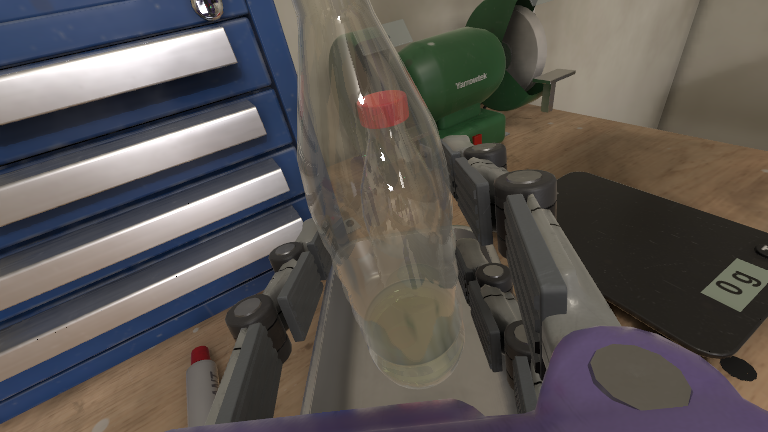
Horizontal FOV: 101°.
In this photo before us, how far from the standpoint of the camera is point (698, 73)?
3.644 feet

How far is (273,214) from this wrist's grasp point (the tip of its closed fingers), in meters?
0.220

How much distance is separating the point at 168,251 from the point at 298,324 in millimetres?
265

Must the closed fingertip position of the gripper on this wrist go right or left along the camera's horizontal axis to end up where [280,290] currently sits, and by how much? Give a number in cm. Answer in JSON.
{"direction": "left", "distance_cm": 4.0}

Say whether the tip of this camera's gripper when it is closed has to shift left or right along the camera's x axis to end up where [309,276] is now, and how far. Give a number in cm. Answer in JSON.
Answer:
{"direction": "left", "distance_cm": 3.2}

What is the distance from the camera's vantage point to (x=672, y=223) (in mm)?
321

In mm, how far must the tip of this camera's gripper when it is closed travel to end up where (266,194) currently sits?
181

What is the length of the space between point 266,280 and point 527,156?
0.432 meters

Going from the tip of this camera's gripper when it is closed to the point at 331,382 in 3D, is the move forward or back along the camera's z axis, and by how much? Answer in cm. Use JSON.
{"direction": "forward", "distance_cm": 9.6}

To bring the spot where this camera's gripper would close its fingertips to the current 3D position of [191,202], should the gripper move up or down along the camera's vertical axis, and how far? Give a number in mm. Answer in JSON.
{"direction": "up", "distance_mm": 22}

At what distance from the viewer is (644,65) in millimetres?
1037

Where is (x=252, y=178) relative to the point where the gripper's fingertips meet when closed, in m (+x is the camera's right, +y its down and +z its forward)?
(-0.118, -0.044, 0.132)

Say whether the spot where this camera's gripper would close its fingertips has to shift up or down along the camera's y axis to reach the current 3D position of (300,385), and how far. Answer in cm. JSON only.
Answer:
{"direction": "down", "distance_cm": 13.4}

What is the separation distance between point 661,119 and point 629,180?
1.193 meters

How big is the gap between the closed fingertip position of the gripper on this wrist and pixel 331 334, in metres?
0.156

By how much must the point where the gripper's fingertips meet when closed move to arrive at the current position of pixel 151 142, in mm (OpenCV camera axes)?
(-170, -64, 82)

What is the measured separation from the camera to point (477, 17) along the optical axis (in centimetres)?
55.7

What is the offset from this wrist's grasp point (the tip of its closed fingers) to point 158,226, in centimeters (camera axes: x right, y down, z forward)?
(-18.3, -0.3, 10.8)

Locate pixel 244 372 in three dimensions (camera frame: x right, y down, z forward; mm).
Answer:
(-35, 39, 79)

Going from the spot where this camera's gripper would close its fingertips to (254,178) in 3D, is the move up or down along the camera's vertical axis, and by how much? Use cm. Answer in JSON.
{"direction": "up", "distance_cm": 4.4}
